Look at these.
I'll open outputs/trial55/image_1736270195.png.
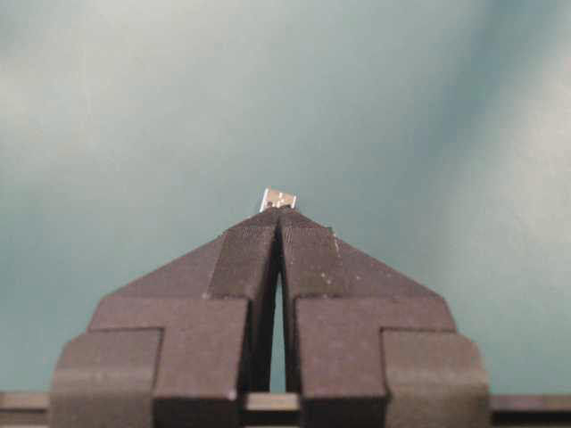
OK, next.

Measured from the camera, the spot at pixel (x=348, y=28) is 20.3 centimeters away.
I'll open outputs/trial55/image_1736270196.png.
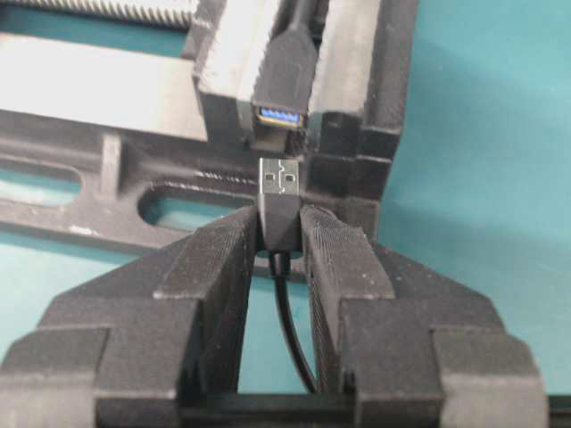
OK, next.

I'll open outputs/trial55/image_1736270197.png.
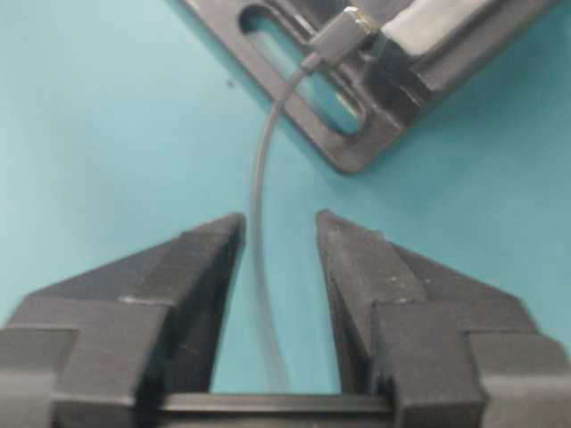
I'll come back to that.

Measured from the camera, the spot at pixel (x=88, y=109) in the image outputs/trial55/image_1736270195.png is 19.5 centimeters away.
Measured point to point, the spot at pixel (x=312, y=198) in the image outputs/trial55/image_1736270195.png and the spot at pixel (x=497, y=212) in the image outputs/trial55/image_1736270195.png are 6.6 centimeters apart.
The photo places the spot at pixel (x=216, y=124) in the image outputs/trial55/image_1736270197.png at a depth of 25.8 centimeters.
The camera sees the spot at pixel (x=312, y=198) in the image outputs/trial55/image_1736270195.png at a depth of 19.9 centimeters.
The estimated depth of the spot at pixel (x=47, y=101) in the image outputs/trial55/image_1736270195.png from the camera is 19.4 centimeters.
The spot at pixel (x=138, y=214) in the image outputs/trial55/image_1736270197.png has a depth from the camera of 24.6 centimeters.
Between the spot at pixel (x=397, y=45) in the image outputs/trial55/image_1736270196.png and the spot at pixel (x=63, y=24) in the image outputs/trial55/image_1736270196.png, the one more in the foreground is the spot at pixel (x=397, y=45) in the image outputs/trial55/image_1736270196.png.
